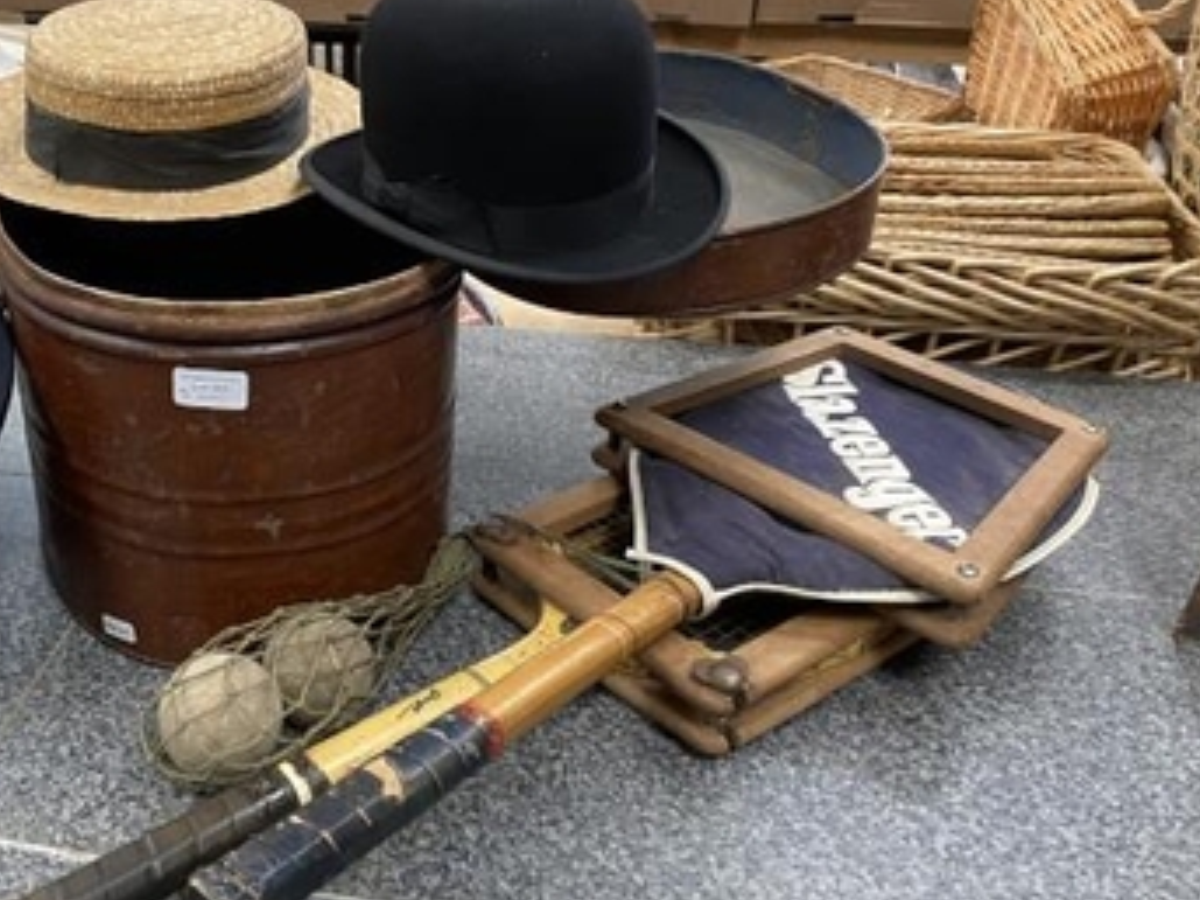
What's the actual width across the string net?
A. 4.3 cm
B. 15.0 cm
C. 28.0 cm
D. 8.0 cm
D
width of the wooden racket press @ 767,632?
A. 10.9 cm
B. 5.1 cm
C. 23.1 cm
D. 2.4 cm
C
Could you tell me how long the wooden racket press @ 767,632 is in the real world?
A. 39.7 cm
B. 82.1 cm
A
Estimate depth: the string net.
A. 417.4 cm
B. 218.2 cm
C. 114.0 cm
C
